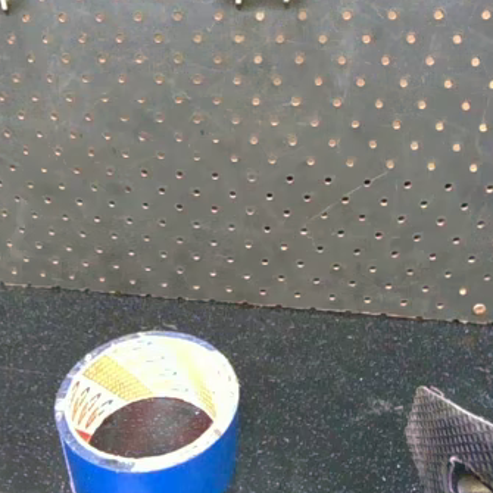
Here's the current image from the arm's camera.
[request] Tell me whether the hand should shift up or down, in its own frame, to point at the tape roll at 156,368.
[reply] down
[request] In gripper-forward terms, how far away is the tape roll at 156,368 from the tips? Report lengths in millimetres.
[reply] 137 millimeters
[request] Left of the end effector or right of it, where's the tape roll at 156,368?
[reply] left
